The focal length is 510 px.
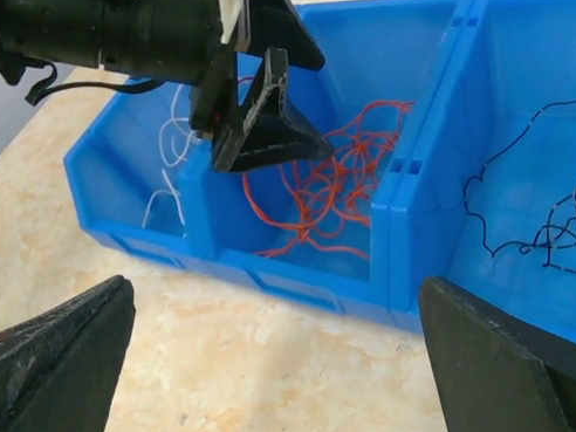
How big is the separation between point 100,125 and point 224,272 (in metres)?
0.185

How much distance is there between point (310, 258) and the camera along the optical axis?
41.6 cm

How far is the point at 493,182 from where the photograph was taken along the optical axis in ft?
1.293

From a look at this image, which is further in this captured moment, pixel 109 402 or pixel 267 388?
pixel 267 388

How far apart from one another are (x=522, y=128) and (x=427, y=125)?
0.148 meters

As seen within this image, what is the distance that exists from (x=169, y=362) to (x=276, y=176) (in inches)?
6.99

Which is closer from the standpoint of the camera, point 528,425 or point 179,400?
point 528,425

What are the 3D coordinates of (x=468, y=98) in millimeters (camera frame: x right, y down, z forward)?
(124, -80, 345)

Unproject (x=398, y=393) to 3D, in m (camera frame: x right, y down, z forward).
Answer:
(0.073, 0.117, 0.331)

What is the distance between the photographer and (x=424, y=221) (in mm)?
302

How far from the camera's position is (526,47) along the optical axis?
0.373 metres

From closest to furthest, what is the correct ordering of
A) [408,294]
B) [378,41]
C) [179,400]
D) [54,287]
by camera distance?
[408,294], [179,400], [378,41], [54,287]

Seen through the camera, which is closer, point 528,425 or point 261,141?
point 528,425

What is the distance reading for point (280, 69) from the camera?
261 millimetres

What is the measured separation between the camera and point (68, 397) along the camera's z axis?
0.340 feet

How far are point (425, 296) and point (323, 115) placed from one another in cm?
35.7

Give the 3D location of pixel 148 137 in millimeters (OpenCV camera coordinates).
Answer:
(-138, -78, 502)

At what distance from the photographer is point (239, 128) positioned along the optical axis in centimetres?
29.1

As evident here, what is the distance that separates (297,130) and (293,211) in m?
0.143

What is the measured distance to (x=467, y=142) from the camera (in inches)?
14.06

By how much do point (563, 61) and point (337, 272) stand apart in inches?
9.08

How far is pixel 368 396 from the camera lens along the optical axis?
13.30 inches

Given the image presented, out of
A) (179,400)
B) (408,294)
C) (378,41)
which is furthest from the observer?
(378,41)
